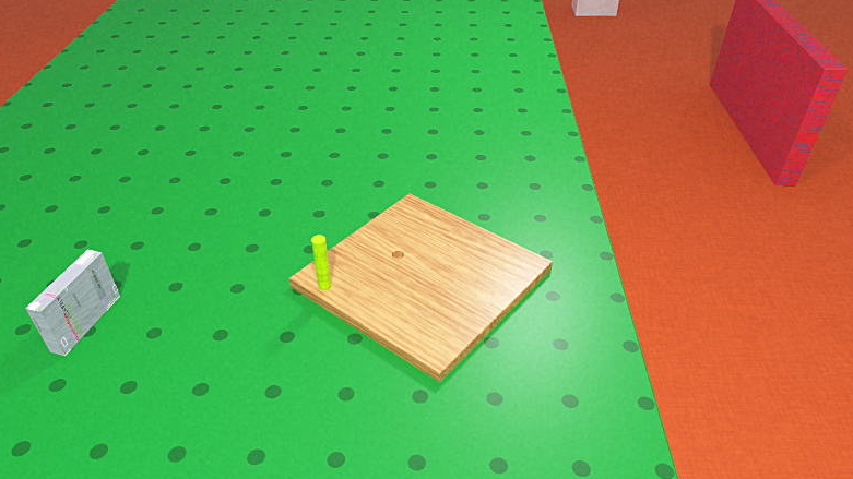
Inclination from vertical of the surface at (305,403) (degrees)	90
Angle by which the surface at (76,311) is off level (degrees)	90
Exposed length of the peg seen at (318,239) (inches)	2
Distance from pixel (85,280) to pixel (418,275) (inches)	10
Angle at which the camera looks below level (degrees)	39
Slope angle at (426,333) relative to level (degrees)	0
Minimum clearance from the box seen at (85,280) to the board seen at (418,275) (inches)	6
